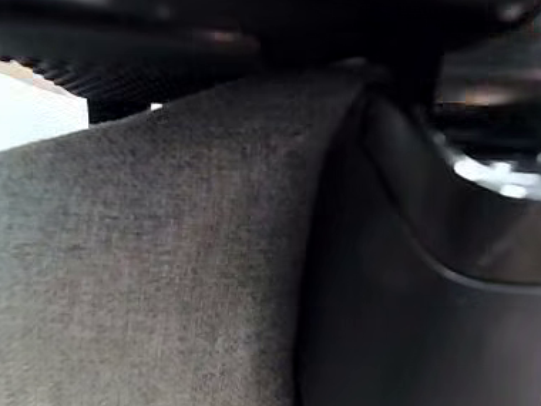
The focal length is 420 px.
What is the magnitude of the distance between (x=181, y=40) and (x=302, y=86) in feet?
0.061

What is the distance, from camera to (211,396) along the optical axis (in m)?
0.071

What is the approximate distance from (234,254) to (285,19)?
3.3cm

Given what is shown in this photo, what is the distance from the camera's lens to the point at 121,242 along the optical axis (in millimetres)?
62

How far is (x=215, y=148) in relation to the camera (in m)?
0.061

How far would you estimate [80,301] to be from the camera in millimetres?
63

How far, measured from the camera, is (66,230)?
0.201 ft

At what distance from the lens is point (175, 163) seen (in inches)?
2.40

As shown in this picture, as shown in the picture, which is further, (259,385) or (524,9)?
(259,385)

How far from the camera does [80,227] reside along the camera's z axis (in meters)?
0.061

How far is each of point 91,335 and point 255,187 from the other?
35 millimetres

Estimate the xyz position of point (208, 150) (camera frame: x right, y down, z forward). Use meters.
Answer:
(-0.009, -0.008, 0.061)

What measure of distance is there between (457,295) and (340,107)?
0.029m

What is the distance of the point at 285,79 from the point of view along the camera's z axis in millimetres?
63

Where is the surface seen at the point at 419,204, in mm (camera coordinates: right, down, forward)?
(17, 0, 51)

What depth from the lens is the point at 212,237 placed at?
63 millimetres

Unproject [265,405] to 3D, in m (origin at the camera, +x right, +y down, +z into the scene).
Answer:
(-0.001, 0.036, 0.074)

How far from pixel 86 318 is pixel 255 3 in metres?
0.051

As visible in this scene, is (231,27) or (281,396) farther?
(281,396)
